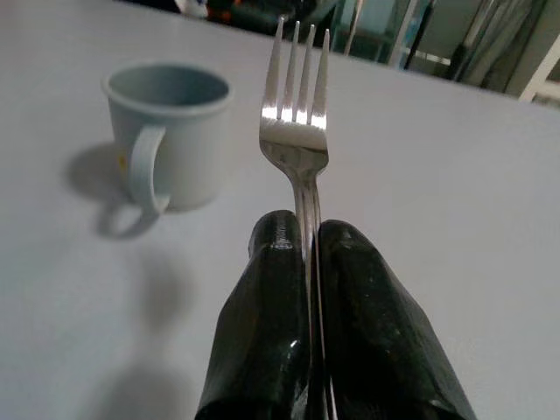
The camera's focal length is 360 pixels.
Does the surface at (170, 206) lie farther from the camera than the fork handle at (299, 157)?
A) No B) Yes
B
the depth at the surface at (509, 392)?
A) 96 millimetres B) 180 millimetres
B
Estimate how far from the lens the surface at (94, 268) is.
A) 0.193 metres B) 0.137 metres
A
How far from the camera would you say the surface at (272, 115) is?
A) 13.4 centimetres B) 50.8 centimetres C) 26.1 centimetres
A
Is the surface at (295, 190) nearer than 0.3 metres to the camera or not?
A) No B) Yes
B
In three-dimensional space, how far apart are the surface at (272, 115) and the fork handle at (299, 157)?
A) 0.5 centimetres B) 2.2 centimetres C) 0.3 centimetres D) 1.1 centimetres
B
